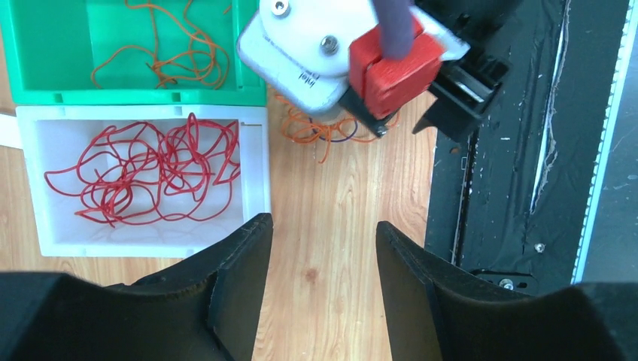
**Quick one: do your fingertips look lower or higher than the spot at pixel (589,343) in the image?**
Higher.

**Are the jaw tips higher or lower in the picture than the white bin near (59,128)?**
Lower.

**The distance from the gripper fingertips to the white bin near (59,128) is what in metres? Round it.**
0.25 metres.

